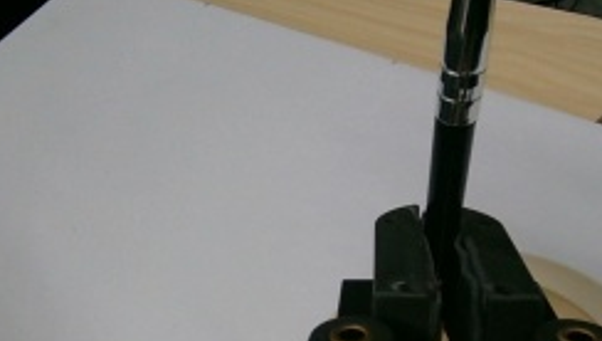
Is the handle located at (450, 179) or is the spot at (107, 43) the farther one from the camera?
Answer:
spot at (107, 43)
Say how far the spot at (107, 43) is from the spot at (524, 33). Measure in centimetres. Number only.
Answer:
34.6
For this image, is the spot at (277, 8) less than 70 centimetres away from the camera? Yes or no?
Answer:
Yes
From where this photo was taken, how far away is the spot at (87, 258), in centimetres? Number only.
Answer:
34.2
